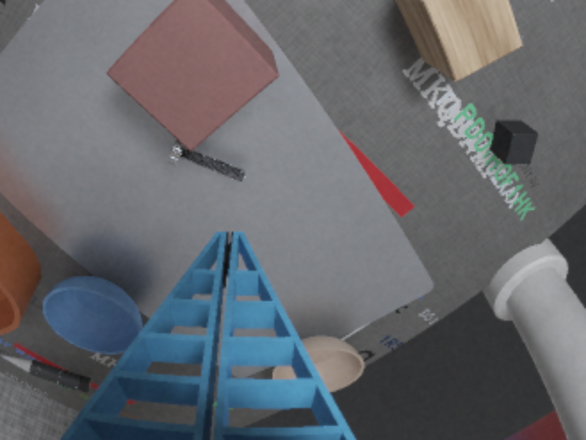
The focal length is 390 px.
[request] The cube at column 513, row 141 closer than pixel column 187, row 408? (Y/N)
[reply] Y
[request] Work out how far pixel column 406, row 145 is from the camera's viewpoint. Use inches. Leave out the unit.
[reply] 9.9
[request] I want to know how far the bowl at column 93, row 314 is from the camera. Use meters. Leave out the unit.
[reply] 0.317
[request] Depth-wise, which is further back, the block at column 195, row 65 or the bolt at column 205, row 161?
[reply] bolt
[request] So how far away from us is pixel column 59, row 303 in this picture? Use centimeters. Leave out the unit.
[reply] 29.2
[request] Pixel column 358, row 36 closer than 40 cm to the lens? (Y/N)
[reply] Y
